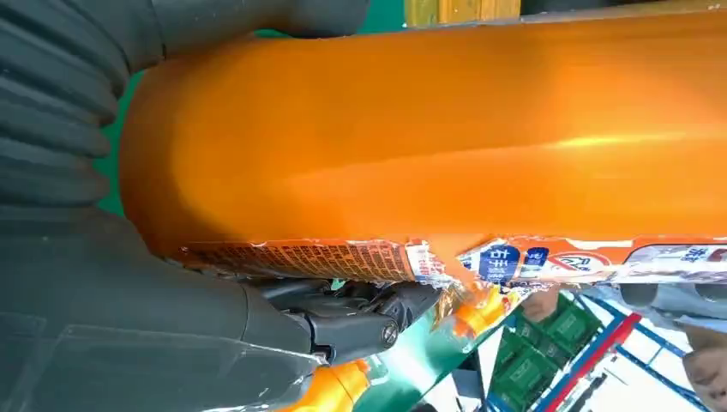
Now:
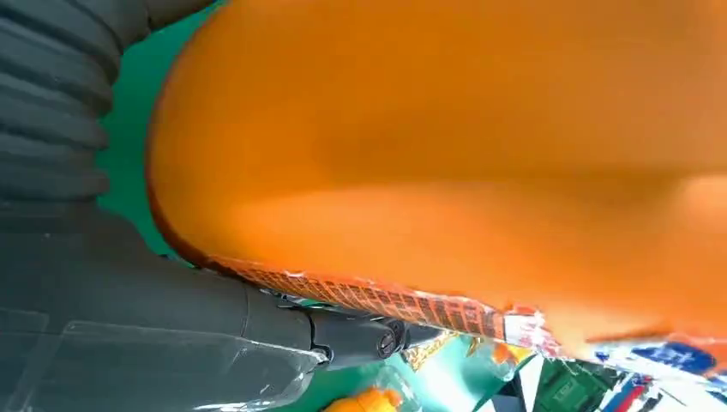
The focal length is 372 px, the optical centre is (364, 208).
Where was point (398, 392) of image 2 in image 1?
[367, 361]
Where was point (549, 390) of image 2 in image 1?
[506, 370]
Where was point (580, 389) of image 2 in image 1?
[534, 369]
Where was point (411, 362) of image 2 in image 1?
hidden
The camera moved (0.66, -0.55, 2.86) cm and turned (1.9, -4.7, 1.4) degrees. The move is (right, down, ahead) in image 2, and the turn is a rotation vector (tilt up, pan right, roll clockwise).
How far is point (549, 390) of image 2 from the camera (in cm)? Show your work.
Same point in image 1: (506, 370)
Lens distortion: small
Corrected for the turn = (506, 370) rotated by (-1.9, 4.7, -1.4) degrees = (549, 387)
Parallax in y = 387 − 390 = -3 px, too small to triangulate
Depth by eye ≈ 248.9 cm
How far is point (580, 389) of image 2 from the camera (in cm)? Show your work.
Same point in image 1: (534, 369)
Lens distortion: small
Corrected for the turn = (534, 369) rotated by (-1.9, 4.7, -1.4) degrees = (580, 386)
Parallax in y = 386 − 389 = -3 px, too small to triangulate
Depth by eye ≈ 242.5 cm
